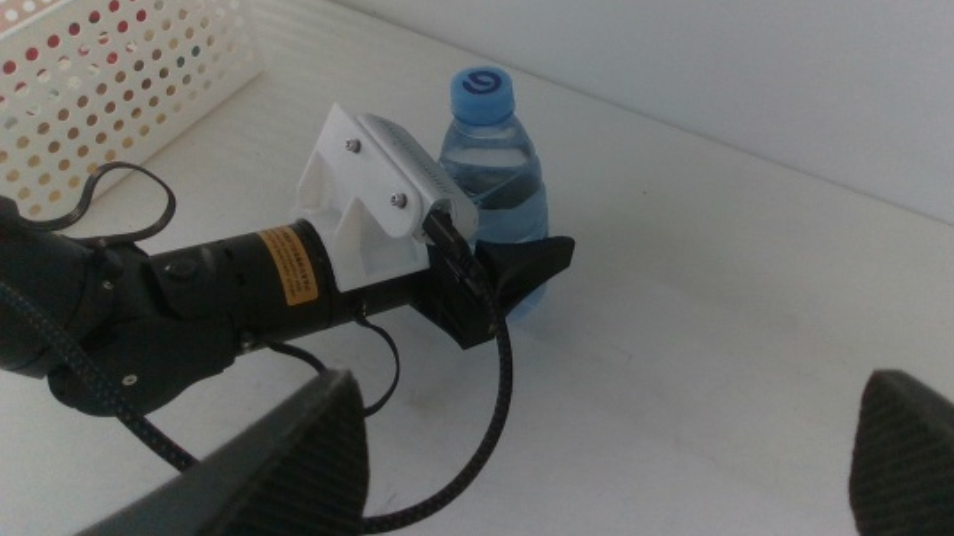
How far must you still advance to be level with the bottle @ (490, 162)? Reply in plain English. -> The remaining forward travel before the fingers are even with the bottle @ (490, 162) is 303 millimetres.
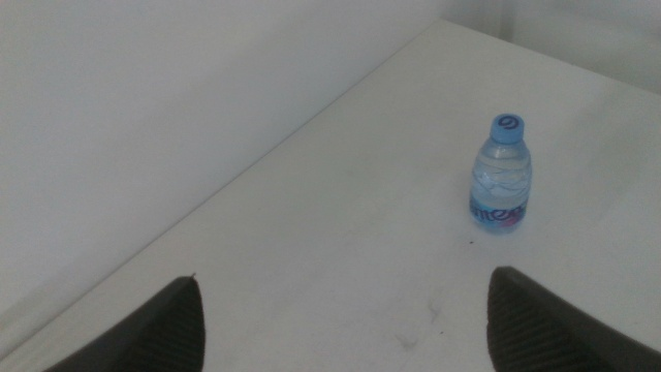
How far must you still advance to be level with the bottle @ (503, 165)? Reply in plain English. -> The remaining forward travel before the fingers are even with the bottle @ (503, 165) is 356 millimetres.
